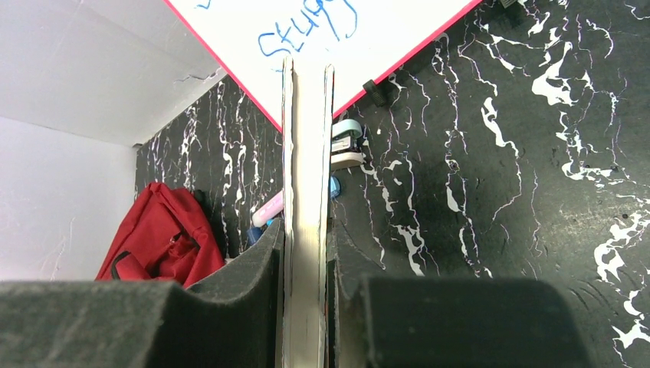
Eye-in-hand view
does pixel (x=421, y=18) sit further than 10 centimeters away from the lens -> Yes
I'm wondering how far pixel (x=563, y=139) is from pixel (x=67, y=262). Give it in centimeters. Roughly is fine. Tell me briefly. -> Between pixel (x=67, y=262) and pixel (x=563, y=139), the distance is 92 centimeters.
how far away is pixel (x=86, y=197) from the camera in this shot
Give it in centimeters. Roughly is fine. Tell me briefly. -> The distance from the camera to pixel (x=86, y=197) is 79 centimeters.
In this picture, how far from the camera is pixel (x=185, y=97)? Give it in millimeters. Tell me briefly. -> The distance between the lens and pixel (x=185, y=97) is 725 millimeters.
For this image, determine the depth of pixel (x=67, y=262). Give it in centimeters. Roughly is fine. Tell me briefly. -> Pixel (x=67, y=262) is at a depth of 73 centimeters.
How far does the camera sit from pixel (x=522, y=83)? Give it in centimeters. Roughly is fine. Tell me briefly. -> The estimated depth of pixel (x=522, y=83) from the camera is 30 centimeters.
